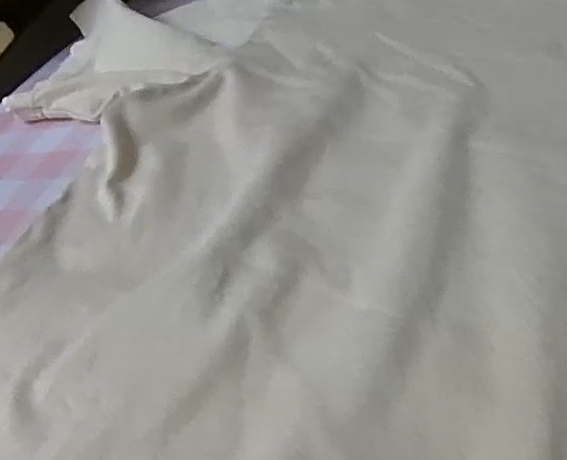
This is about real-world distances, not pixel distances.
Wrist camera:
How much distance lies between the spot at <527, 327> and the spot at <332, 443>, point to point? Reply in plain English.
Estimated: 3in.
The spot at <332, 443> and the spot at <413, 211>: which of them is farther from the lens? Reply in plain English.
Farther: the spot at <413, 211>
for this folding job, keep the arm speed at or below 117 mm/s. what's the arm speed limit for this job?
117 mm/s
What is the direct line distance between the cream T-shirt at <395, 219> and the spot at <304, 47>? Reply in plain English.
Looks like 7in.
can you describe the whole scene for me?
a cream piece of fabric, maybe a garment, is spread out and fills most of the view, with soft wrinkles and a folded bit near the top left. it lies on a pink and white checked surface that peeks out along the left side. there's a dark area up in the top left corner.
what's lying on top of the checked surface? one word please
fabric
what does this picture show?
a wrinkled, cream-coloured cloth item laid out over a checked covering.
